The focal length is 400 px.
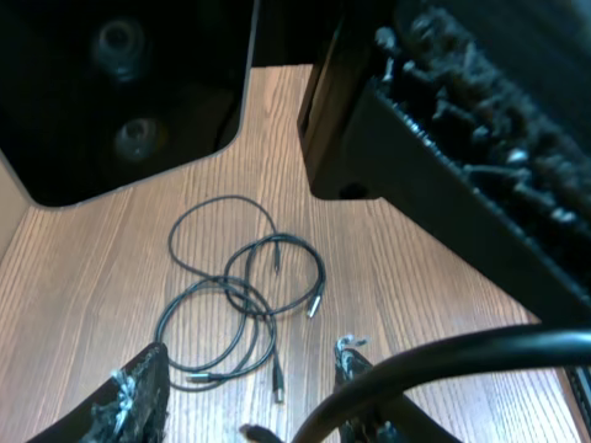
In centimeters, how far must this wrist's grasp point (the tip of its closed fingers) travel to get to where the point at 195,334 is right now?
43.5

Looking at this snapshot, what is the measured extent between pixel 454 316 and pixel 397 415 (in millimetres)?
503

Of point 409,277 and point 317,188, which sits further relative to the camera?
point 409,277

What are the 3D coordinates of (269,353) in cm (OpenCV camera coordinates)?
(-3.3, 16.0, 48.4)

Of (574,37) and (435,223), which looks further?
(435,223)

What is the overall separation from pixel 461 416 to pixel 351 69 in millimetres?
485

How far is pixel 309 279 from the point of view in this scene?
0.547 m

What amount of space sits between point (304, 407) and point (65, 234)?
42.7cm

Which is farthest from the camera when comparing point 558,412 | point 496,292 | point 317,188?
point 496,292

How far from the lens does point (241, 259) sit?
0.563m

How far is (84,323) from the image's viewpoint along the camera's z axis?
0.501 m

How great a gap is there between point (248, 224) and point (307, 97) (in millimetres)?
500

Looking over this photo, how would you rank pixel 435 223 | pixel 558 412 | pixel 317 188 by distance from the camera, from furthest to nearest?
pixel 558 412
pixel 317 188
pixel 435 223

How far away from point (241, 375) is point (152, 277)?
0.186 meters

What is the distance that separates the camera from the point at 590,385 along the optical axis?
1.532 ft

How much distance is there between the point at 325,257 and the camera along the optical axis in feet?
1.863

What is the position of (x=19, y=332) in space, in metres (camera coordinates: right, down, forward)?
(-0.364, 0.147, 0.490)

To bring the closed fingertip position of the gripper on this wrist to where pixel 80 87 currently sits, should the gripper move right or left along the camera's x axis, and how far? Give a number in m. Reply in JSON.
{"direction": "left", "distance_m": 0.020}

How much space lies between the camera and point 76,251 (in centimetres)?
56.3

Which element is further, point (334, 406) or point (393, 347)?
point (393, 347)

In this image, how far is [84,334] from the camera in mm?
493

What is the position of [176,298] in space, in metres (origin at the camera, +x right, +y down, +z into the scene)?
(-0.159, 0.103, 0.522)

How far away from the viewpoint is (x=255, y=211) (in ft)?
2.004

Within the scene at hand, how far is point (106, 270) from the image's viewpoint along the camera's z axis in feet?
1.794

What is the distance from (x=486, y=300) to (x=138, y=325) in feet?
1.480

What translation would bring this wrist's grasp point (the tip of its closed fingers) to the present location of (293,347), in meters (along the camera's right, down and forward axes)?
(0.007, 0.121, 0.398)

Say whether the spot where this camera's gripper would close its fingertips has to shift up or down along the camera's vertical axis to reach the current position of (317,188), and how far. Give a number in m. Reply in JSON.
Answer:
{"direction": "up", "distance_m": 0.042}
